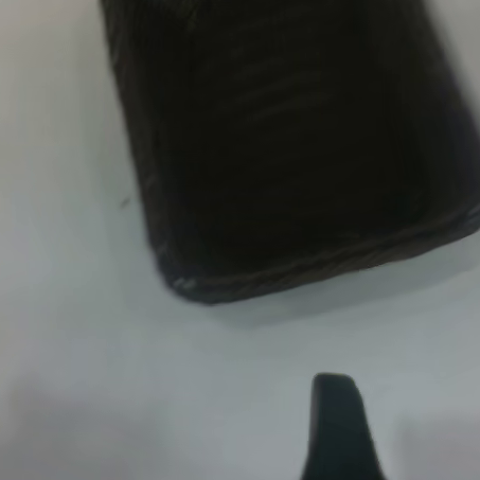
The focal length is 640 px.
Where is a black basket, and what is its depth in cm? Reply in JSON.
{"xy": [298, 137], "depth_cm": 45.3}
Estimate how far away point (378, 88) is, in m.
0.446
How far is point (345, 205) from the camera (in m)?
0.432
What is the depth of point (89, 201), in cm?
49.7
